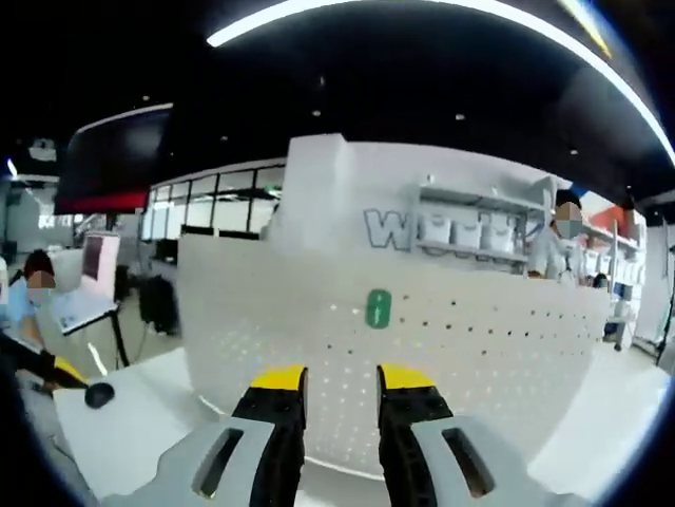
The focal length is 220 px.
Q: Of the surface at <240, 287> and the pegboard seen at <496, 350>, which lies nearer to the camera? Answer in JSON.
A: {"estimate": "pegboard seen at <496, 350>"}
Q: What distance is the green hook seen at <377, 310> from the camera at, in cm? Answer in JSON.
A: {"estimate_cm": 23.5}
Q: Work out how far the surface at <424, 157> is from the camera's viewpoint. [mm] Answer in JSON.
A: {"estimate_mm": 2450}
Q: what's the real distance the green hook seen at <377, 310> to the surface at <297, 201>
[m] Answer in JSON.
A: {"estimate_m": 2.625}
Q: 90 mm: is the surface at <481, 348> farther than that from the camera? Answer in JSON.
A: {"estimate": true}
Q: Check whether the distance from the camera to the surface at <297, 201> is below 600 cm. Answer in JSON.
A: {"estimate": true}
